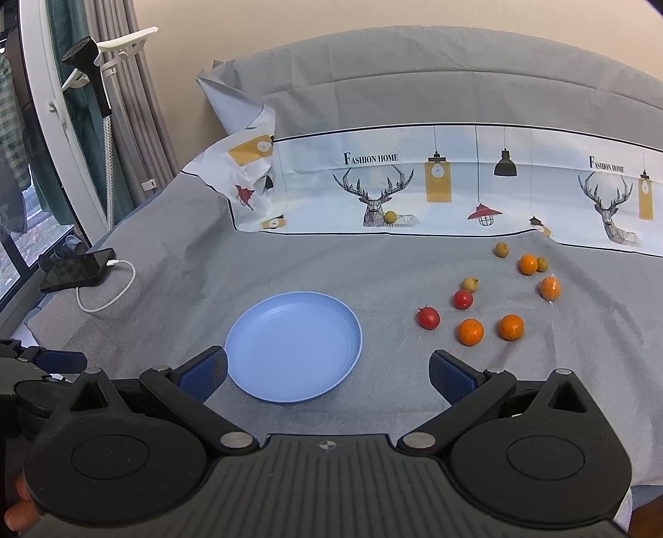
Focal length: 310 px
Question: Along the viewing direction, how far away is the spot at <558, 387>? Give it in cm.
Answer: 6.9 cm

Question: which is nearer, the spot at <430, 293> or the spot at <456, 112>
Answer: the spot at <430, 293>

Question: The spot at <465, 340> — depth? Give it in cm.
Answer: 39.1 cm

